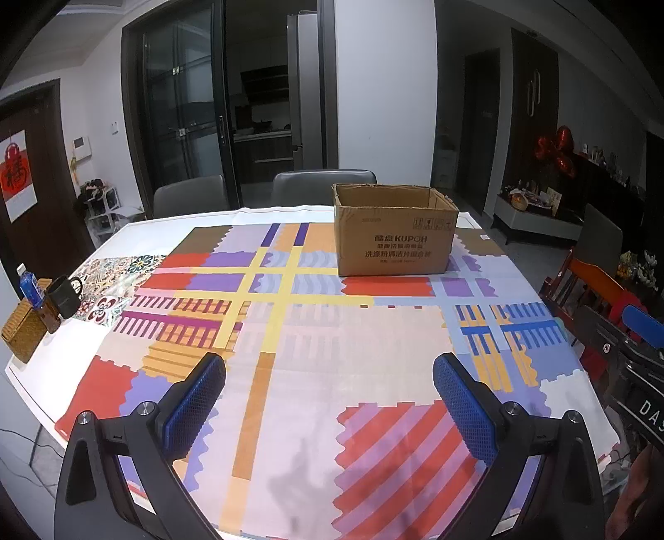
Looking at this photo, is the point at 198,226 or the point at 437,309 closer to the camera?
the point at 437,309

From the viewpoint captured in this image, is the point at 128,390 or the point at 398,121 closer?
the point at 128,390

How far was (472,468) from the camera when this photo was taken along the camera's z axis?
8.53 inches

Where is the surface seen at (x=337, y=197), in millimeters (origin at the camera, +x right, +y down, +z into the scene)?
(15, -158, 460)

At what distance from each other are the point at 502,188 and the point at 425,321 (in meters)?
2.575

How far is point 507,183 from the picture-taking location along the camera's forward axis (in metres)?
2.047

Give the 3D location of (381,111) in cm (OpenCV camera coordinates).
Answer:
(30.7, -100.0, 122.7)

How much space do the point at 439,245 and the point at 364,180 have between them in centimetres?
48.1

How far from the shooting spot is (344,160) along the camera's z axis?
1.440 metres

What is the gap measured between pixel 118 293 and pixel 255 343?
454 mm

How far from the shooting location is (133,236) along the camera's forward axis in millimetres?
781

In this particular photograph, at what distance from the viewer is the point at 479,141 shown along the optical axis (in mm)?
2434

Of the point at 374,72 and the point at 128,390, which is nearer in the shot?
the point at 128,390

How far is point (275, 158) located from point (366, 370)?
3522mm

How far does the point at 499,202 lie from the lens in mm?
2120

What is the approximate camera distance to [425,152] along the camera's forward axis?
136.2cm

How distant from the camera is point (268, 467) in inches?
9.45
